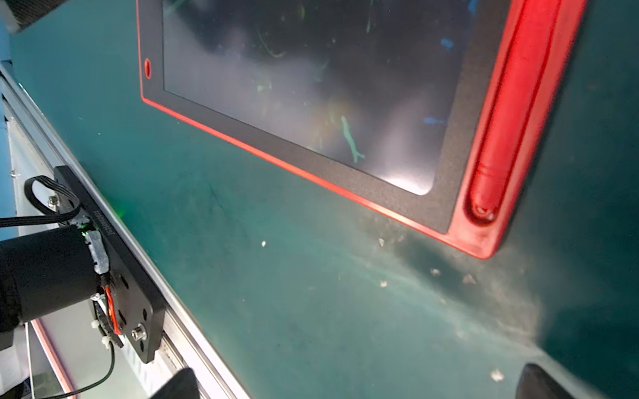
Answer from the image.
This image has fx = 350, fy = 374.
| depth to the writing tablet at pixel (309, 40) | 14 cm |
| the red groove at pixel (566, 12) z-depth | 8 cm |
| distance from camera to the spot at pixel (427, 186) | 12 cm |
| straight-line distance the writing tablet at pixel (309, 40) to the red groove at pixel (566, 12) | 9 cm |
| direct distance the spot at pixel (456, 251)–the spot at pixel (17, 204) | 64 cm |
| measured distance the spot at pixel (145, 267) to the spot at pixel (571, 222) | 28 cm |
